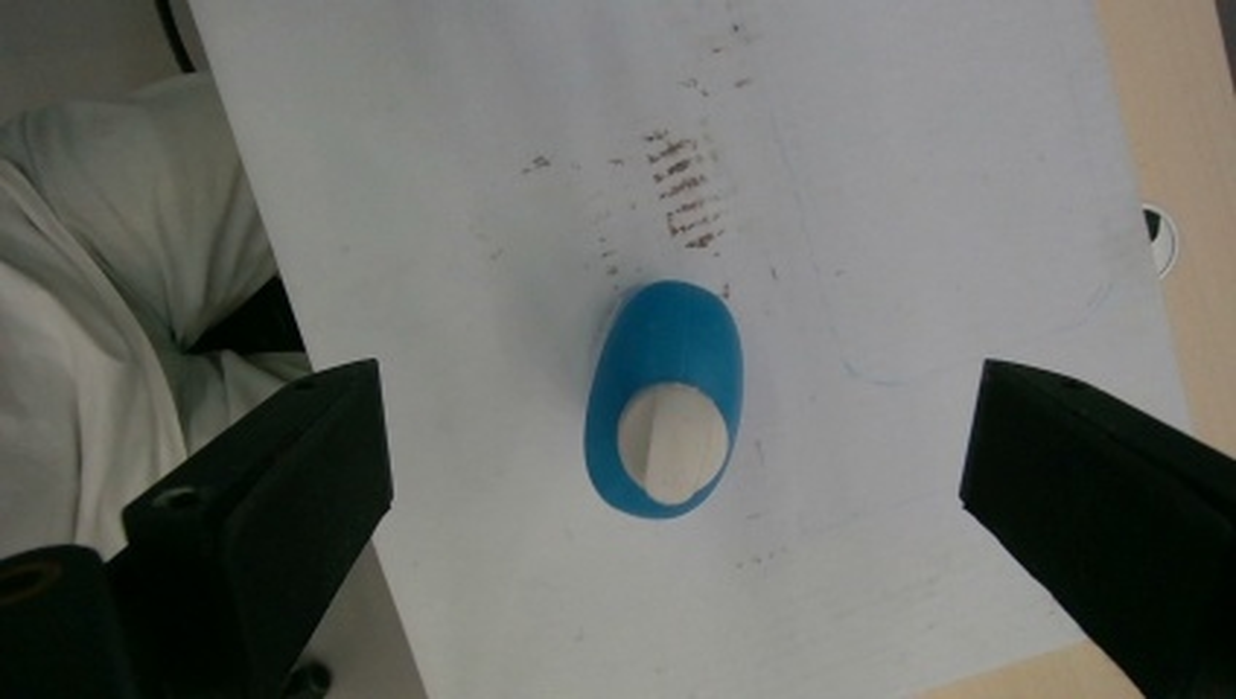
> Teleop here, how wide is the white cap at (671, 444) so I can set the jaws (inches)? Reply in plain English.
Probably around 1.3 inches.
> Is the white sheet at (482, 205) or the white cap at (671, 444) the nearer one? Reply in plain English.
The white cap is in front.
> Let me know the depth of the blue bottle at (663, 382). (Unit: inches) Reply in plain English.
7.5 inches.
